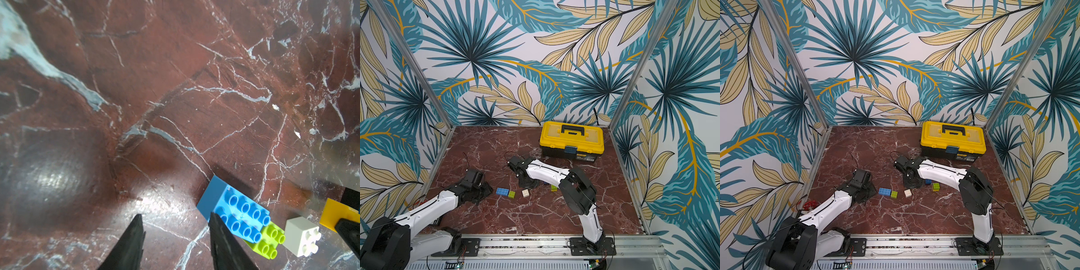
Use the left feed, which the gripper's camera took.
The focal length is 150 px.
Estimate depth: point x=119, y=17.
9 cm.
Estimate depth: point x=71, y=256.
10 cm.
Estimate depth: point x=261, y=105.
15 cm.
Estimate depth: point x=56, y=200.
9 cm.
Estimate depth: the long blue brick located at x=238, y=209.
13 cm.
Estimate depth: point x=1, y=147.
8 cm.
